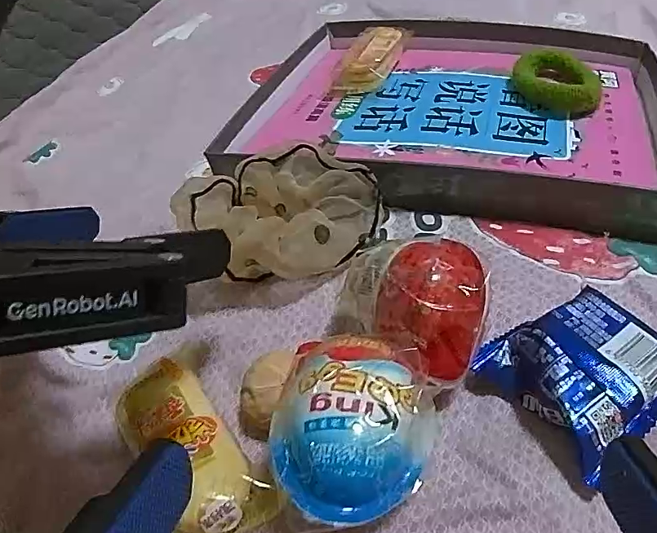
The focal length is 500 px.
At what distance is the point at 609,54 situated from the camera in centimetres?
36.3

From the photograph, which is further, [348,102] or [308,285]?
[348,102]

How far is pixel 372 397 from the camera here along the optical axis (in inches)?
5.64

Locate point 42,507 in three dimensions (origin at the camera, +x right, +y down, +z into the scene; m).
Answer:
(-0.136, 0.105, 0.183)

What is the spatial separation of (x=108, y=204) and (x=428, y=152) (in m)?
0.231

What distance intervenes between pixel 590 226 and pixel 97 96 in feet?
1.688

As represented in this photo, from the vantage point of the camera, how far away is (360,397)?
143mm

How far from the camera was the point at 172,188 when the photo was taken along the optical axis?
348 millimetres

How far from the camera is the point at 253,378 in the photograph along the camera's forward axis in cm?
19.3

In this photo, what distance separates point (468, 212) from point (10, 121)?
22.29 inches

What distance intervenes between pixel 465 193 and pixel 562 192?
0.177 ft

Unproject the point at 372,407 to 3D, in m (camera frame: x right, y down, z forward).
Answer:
(0.012, 0.041, 0.141)

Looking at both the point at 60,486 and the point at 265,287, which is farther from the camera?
the point at 265,287

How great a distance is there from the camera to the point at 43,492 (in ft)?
0.619

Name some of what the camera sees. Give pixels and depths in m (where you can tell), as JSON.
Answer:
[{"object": "blue egg", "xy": [346, 445], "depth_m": 0.134}, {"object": "orange snack packet", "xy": [372, 54], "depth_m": 0.391}, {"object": "blue wrapped snack", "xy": [588, 372], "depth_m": 0.158}, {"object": "pink book", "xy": [617, 149], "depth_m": 0.288}, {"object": "red egg", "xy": [432, 308], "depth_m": 0.175}, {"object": "yellow snack packet", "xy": [184, 435]}]

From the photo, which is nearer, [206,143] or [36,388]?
[36,388]

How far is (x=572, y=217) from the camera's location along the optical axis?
24.9 cm

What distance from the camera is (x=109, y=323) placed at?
115mm
